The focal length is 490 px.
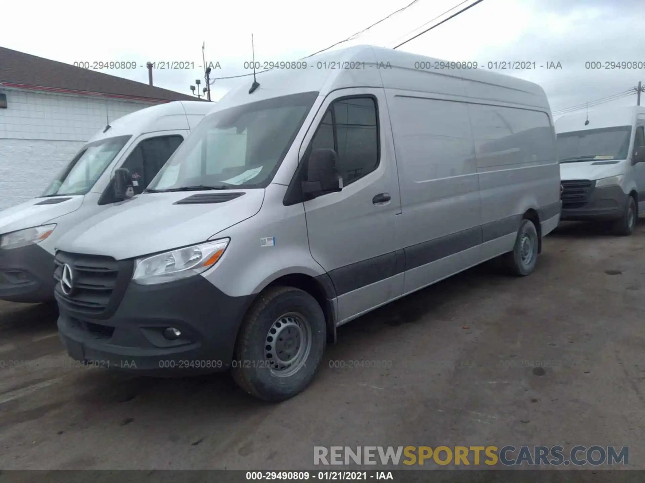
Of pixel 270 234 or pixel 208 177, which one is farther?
pixel 208 177

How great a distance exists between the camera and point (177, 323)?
317 centimetres

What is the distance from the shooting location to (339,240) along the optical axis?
409 cm

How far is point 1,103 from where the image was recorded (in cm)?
1196

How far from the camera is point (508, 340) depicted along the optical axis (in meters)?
4.79

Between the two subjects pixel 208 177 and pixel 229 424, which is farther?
pixel 208 177

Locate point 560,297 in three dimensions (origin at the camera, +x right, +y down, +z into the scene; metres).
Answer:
(2.93, 0.68, 6.05)

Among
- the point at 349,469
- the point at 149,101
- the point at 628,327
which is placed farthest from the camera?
the point at 149,101

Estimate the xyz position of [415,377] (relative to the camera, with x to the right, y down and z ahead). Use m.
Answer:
(0.77, 1.13, 4.08)

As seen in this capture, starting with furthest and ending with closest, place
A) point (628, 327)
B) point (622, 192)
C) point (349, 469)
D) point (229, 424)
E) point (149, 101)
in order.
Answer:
point (149, 101) > point (622, 192) > point (628, 327) > point (229, 424) > point (349, 469)

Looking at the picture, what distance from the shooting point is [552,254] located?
28.1 feet

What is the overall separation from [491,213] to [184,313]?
4.33 metres

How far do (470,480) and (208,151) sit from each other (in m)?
3.31

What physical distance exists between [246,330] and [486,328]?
283cm

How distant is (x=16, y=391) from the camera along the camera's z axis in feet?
13.9

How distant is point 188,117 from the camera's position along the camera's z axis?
23.4 feet

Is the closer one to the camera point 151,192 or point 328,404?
point 328,404

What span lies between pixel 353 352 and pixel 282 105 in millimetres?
2355

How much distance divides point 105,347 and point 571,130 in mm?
11217

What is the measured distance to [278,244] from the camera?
3.59 m

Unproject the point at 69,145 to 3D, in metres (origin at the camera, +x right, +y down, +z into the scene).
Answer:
(-6.79, -2.59, 13.22)

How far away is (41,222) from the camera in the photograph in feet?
18.4

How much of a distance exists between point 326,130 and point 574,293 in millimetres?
4082
